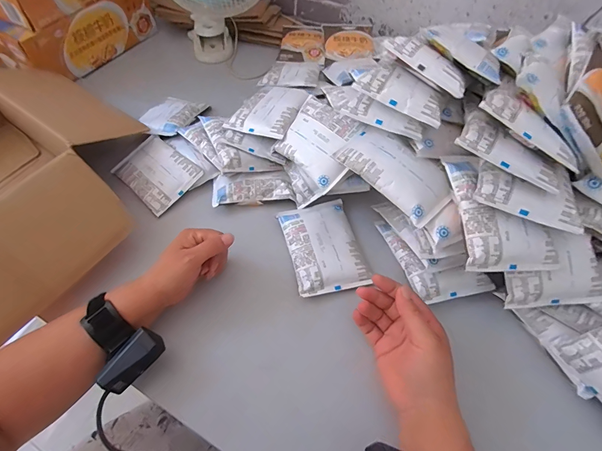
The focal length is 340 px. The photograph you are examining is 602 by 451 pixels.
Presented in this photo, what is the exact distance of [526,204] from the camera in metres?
0.35

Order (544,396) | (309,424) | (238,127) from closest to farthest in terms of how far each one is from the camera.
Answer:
(309,424), (544,396), (238,127)

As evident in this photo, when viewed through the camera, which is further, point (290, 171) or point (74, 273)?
point (290, 171)

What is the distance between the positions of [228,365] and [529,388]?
1.113 feet

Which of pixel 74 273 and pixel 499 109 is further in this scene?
pixel 74 273

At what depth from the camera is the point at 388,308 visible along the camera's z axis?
39.3 cm

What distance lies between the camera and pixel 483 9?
66.5 centimetres

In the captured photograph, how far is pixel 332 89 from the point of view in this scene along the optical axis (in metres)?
0.48

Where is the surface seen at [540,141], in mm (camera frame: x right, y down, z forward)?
(214, -77, 334)

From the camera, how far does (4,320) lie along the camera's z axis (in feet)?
1.15

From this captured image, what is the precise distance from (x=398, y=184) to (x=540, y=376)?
0.875 ft

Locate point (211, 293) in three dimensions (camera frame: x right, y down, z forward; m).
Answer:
(-0.112, 0.085, 0.409)

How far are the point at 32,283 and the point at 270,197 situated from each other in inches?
12.70

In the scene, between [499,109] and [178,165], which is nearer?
[499,109]

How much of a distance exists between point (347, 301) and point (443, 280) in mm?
115

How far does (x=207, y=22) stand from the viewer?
26.32 inches

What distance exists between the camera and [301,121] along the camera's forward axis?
475mm

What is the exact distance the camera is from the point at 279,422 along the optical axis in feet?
1.20

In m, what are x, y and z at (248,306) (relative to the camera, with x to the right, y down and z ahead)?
(-0.066, 0.099, 0.412)

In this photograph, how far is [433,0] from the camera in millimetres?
681

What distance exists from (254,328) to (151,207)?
0.793 ft

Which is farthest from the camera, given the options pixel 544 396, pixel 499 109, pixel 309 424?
pixel 544 396

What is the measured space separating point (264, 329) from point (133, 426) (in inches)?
13.21
